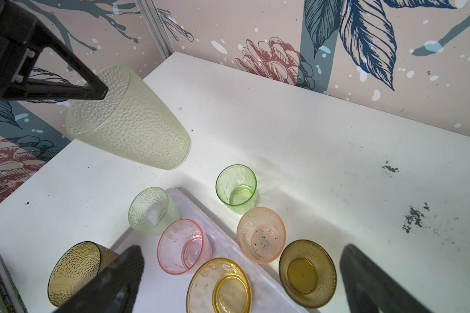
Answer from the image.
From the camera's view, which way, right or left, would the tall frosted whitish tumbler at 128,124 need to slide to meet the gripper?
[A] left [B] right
[B] right

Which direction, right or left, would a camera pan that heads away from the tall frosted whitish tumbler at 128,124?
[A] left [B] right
[B] right

